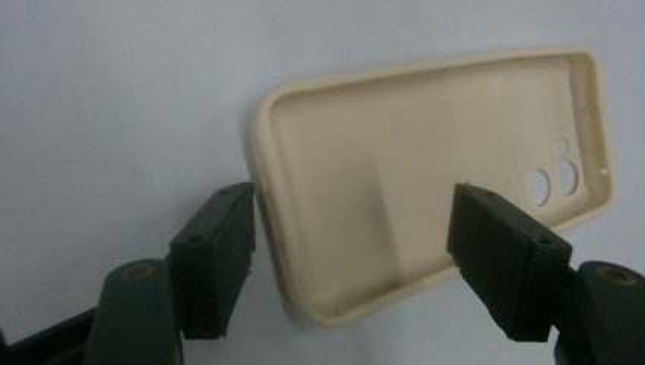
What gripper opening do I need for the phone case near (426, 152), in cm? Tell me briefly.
In reality, the phone case near (426, 152) is 8.9 cm wide.
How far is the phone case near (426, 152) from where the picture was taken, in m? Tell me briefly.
The depth of the phone case near (426, 152) is 0.140 m.
